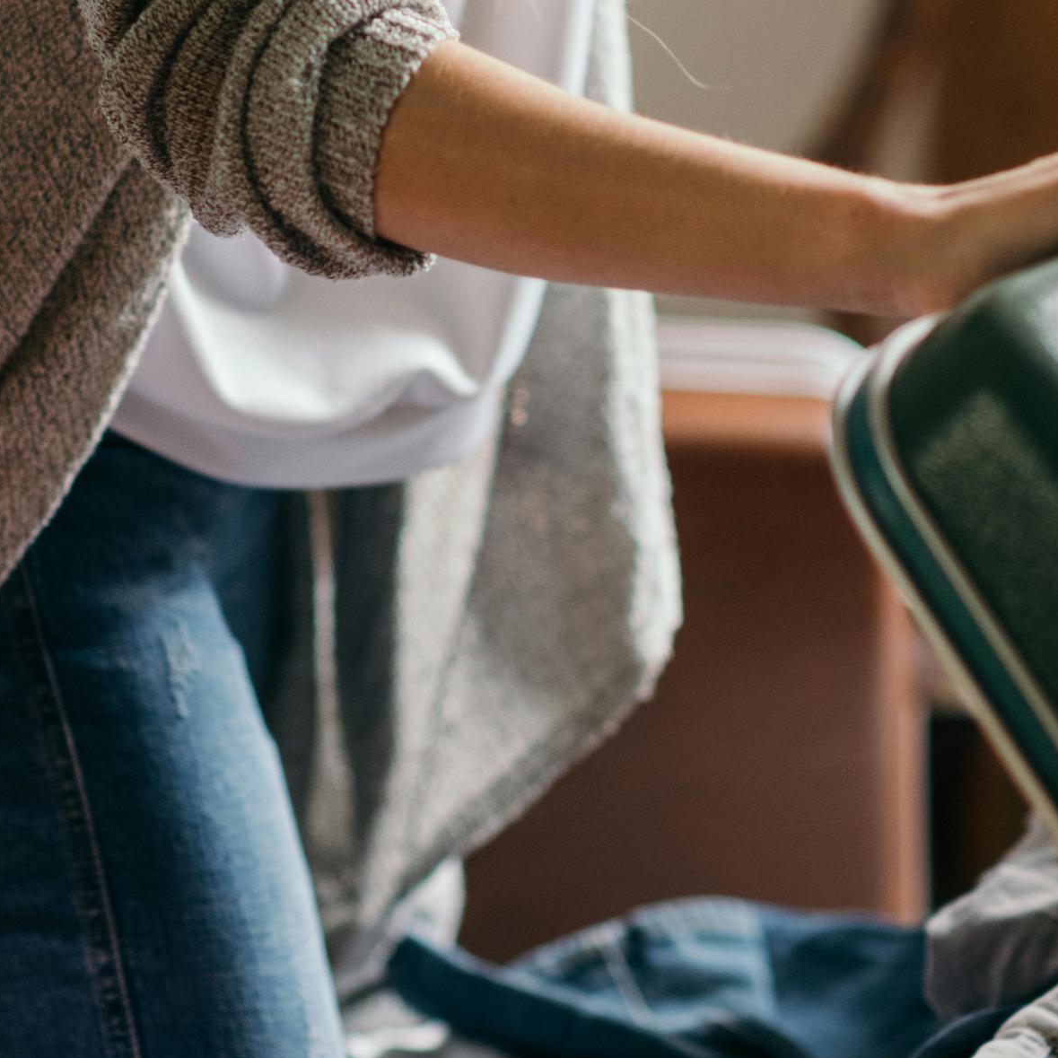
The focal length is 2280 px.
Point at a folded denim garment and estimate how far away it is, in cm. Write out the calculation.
Pixel: (696, 1019)
Endpoints: (399, 993), (933, 1028)
Apparent size = √((933 − 399)² + (1028 − 993)²) = 535 px
Physical size ≈ 21.0 cm
Depth = focal length × physical size ÷ apparent size = 2280 × 21.0 ÷ 535 = 89.5 cm
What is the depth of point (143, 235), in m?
0.703
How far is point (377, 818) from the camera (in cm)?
96.6
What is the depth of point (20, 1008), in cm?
77.4
